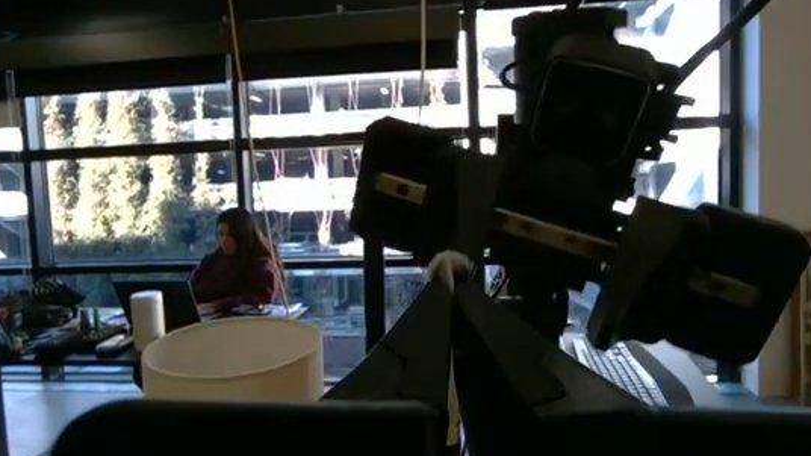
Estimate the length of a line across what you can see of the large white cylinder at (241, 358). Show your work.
Physical span ≈ 14.9 cm
Opposite edges: (143, 357), (321, 360)
Apparent span = √((321 - 143)² + (360 - 357)²) = 178 px
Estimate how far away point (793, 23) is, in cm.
278.5
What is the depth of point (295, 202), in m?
3.380
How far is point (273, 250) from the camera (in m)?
2.618
